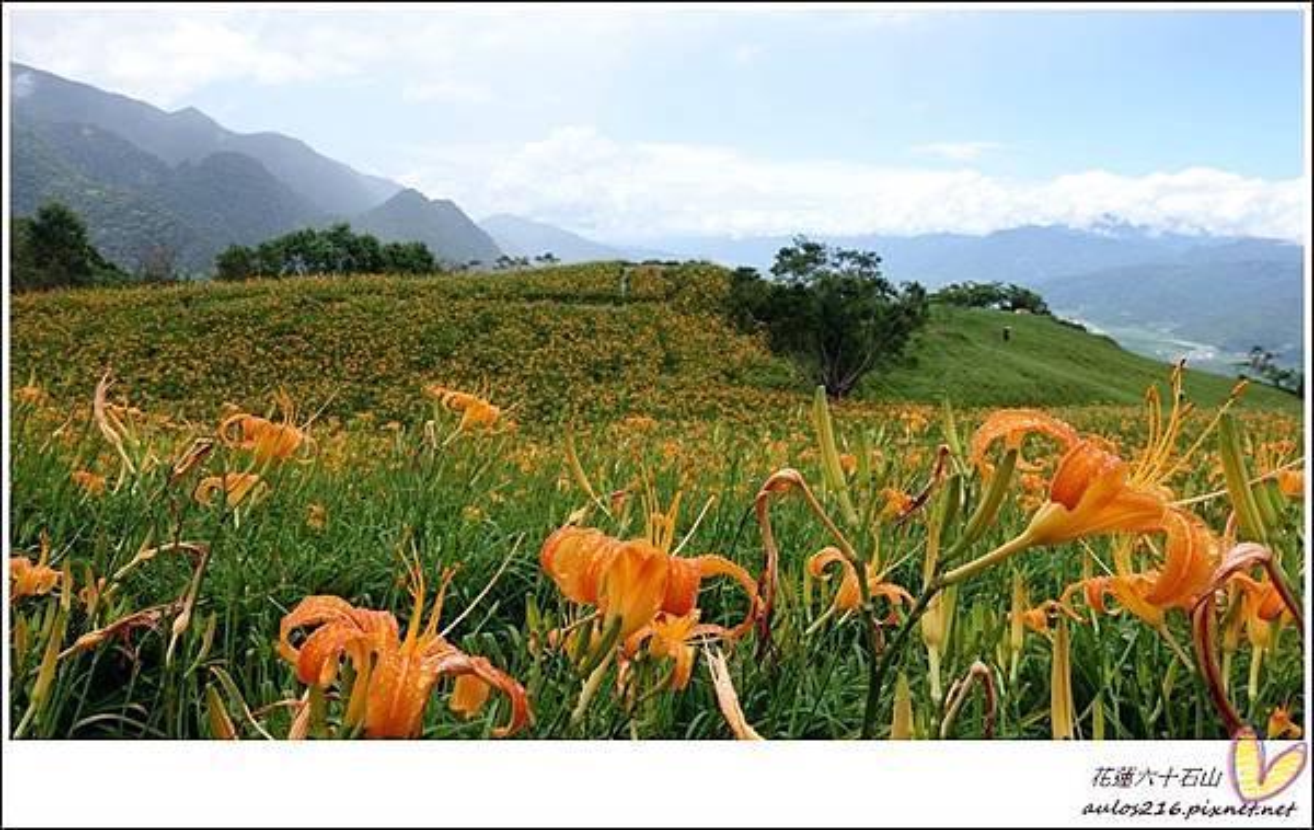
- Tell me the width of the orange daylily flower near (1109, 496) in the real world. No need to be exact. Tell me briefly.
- That'd be about 0.11 meters.
